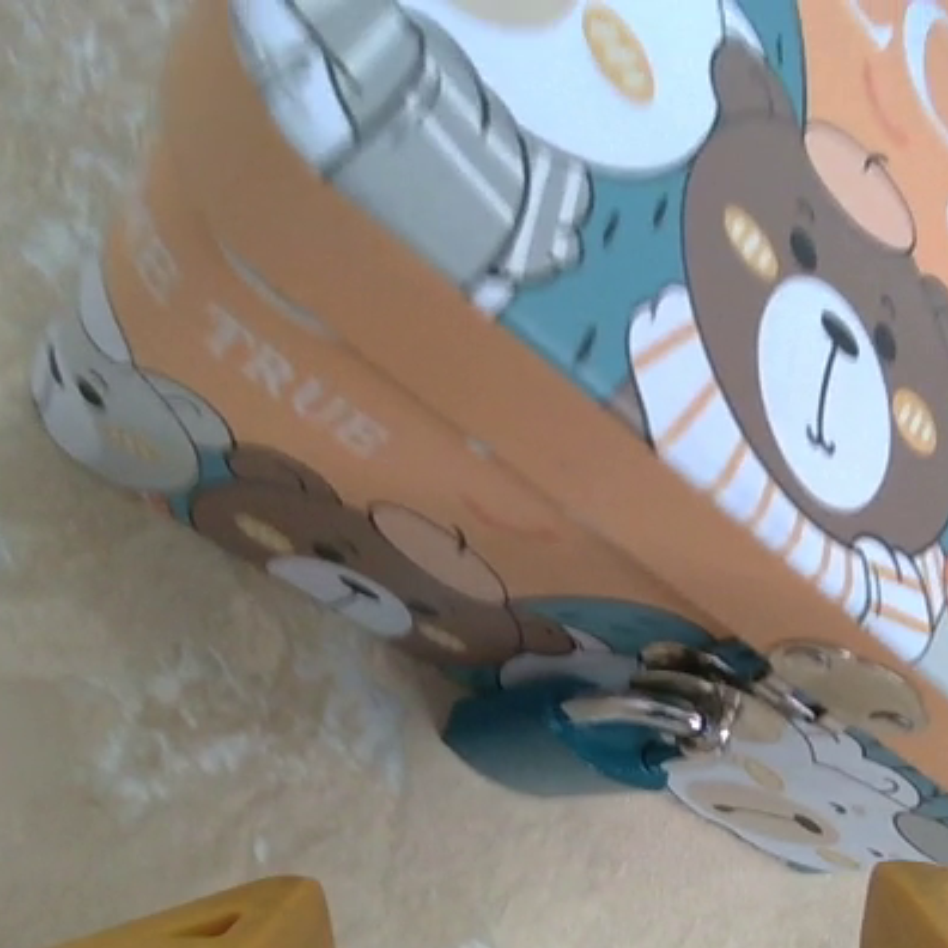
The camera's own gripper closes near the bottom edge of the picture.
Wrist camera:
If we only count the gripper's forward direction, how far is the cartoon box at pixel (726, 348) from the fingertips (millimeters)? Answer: 16 millimeters
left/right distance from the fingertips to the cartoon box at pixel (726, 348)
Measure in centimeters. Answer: 1.2 centimeters to the right
